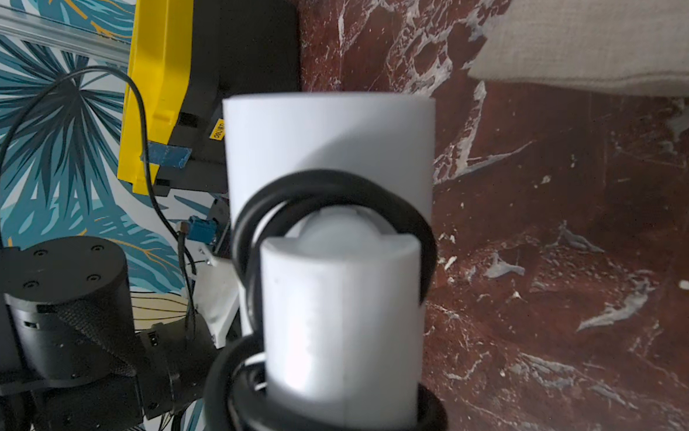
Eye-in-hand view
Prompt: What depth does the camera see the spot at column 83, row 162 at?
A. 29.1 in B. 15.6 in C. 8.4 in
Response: A

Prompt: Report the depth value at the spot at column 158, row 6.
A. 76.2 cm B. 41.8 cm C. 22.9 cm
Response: B

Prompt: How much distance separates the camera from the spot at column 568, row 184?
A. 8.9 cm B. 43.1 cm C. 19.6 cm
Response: C

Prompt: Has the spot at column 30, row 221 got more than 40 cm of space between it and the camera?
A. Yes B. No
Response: A

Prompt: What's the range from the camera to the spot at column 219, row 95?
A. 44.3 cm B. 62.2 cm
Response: A

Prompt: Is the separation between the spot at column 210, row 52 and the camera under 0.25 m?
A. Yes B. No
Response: B

